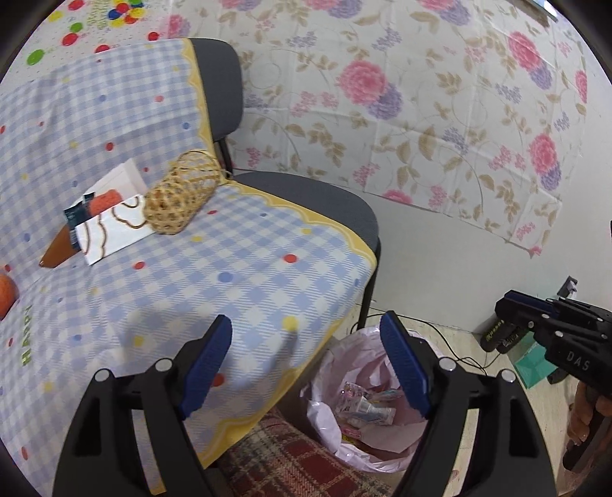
Which is the more distant of the woven bamboo cylinder basket near [179, 199] and the spot at pixel [296, 424]?
The spot at pixel [296, 424] is further.
Could you estimate how far the white paper card near [114, 226] is from the camera?
Its depth is about 243 millimeters.
Give the depth of the spot at pixel [353, 302] relative to the camera.
Around 283 millimeters.
Which is farther from the spot the photo was taken from, the grey padded chair near [317, 199] or the spot at pixel [305, 128]?
It would be the spot at pixel [305, 128].
Let me know the depth of the spot at pixel [274, 321].
Maybe 200 millimeters.
Find the depth of the spot at pixel [240, 188].
The spot at pixel [240, 188] sits about 408 millimeters away.
Depth estimate for the spot at pixel [190, 236], please.
About 281 millimeters.
